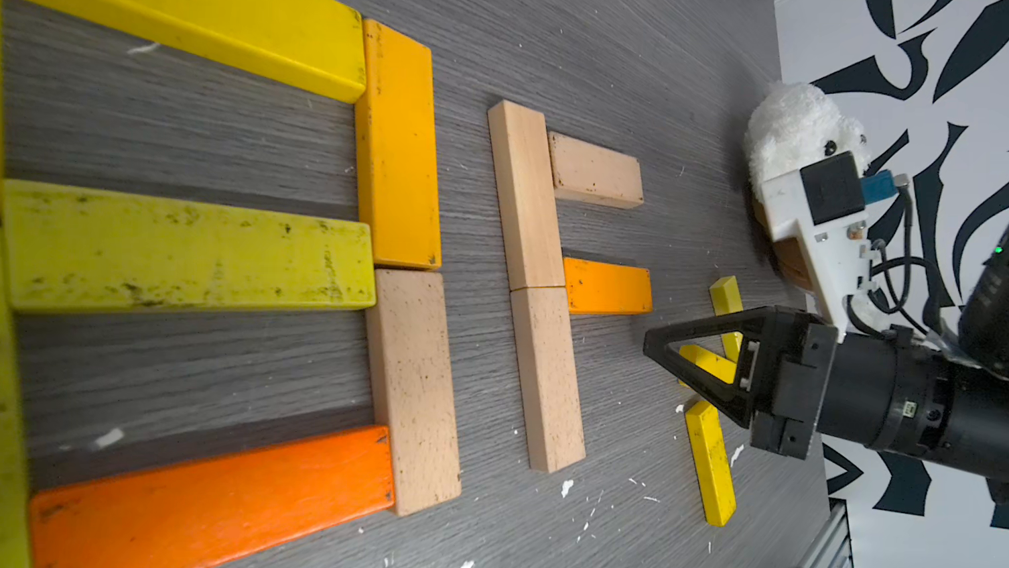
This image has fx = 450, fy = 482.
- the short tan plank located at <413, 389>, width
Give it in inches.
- 1.2 in.
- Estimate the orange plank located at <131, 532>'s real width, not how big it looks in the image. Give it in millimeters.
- 29 mm.
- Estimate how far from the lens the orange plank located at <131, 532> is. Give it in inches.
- 4.7 in.
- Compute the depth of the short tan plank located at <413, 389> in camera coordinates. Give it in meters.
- 0.178 m.
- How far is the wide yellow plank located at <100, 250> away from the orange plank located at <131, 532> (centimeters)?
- 7.0 cm.
